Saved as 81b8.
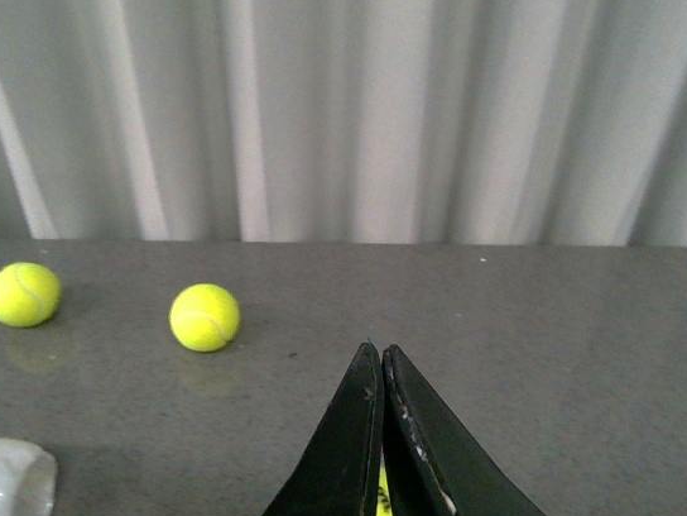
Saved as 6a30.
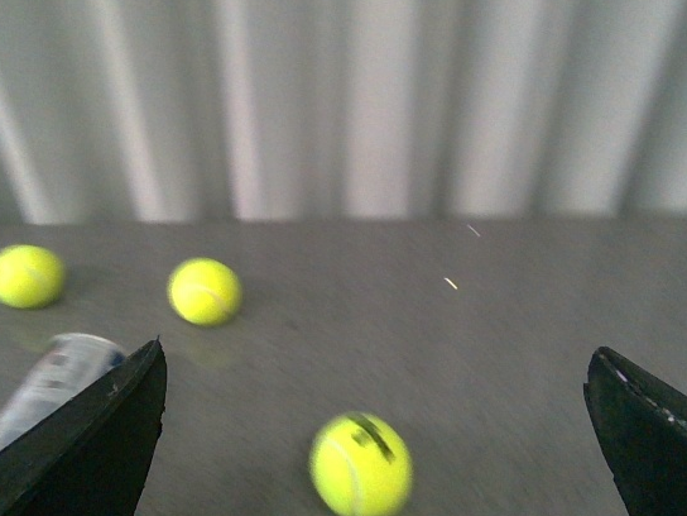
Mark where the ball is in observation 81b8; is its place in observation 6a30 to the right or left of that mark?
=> right
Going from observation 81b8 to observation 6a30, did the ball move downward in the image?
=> yes
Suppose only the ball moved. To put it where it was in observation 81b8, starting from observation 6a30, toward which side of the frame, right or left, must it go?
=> left
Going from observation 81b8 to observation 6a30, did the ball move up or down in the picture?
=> down
